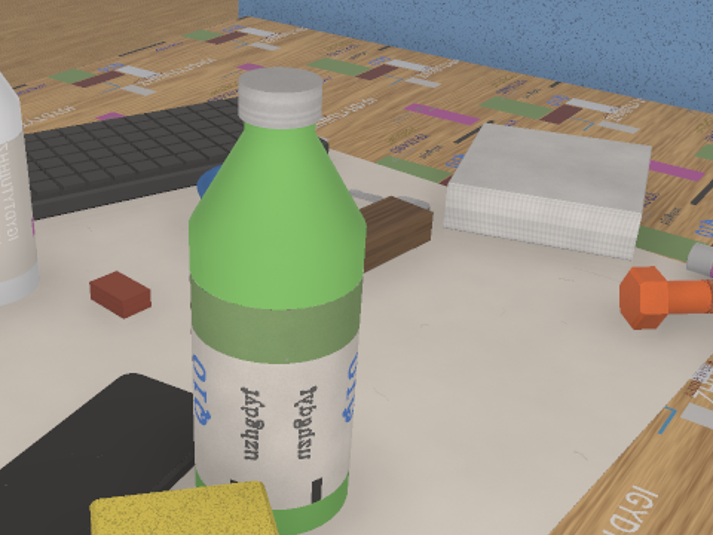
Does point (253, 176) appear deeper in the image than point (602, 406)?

no

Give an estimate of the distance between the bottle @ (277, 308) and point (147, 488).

~118 mm

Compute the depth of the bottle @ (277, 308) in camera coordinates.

~359 mm

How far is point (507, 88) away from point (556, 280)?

~386 mm

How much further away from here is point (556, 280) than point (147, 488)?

~209 mm

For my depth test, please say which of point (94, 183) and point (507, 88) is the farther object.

point (507, 88)

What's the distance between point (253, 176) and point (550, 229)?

~352 mm

